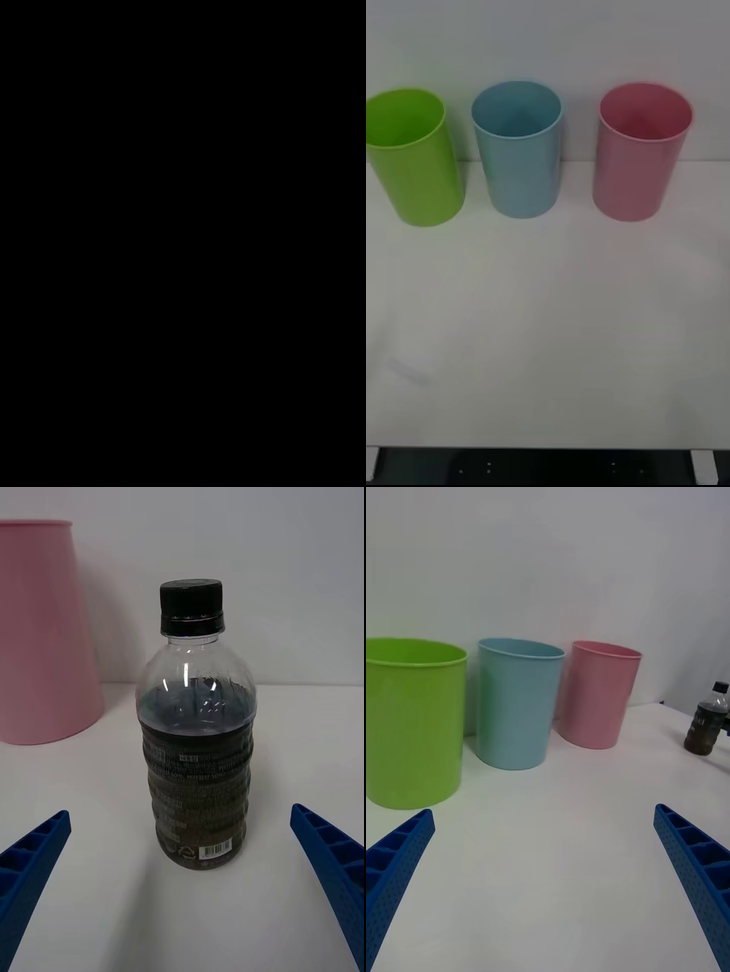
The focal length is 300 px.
The point at (x=332, y=754) is at a depth of 31.3 cm.
The estimated distance from the point at (x=134, y=505) to the point at (x=332, y=754) is 37.7 cm.
The point at (x=134, y=505) lies at roughly 36.4 cm from the camera.
From the viewpoint of this photo, the point at (x=169, y=548) is 38.5 cm away.
The z-distance from the camera to the point at (x=154, y=809) is 20.3 cm.
Relative to the camera, the point at (x=18, y=809) sits at a depth of 27.5 cm.
When the point at (x=259, y=512) and the point at (x=259, y=888) are compared by distance to the camera, the closer is the point at (x=259, y=888).
